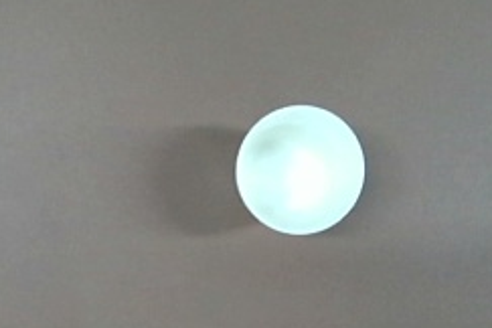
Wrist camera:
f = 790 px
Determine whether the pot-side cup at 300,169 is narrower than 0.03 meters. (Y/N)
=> N
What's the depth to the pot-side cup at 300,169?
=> around 48.5 centimeters
